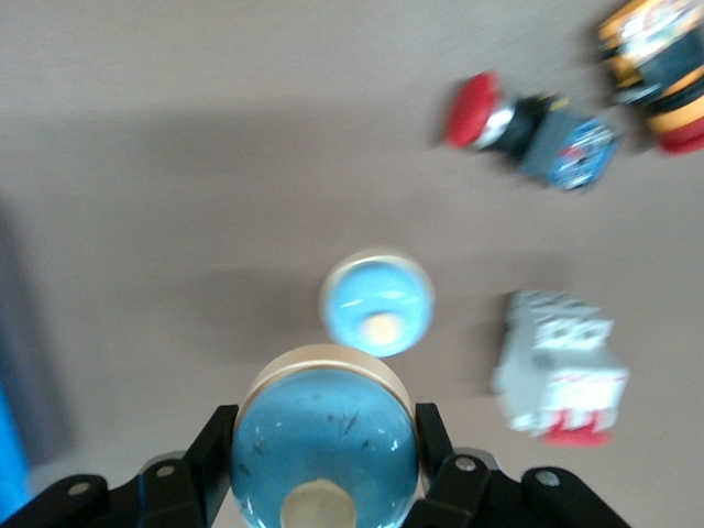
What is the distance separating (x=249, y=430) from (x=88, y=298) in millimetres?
206

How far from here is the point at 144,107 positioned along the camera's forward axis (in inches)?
8.91

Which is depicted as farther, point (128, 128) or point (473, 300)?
point (473, 300)

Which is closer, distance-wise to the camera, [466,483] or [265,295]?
[466,483]

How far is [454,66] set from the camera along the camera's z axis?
8.69 inches

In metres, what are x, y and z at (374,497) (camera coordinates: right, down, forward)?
(0.005, 0.063, 0.114)

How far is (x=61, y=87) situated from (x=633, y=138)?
1.023 feet

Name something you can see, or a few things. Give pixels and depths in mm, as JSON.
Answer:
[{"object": "white breaker", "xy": [560, 369], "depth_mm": 223}, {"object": "blue bell", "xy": [325, 435], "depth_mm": 114}]

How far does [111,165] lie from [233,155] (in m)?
0.070

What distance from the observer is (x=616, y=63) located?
20.7 centimetres

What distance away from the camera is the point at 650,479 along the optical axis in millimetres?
336

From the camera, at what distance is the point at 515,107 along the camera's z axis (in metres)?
0.203

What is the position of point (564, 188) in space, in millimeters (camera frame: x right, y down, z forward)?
(110, -40, 222)

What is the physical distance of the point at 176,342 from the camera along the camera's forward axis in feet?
0.923

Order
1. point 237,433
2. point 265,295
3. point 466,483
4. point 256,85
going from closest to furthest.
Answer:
point 466,483 → point 237,433 → point 256,85 → point 265,295

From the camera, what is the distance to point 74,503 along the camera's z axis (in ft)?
0.320

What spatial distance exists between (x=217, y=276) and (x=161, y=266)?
0.034 metres

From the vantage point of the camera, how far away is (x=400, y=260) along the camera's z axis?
10.15 inches
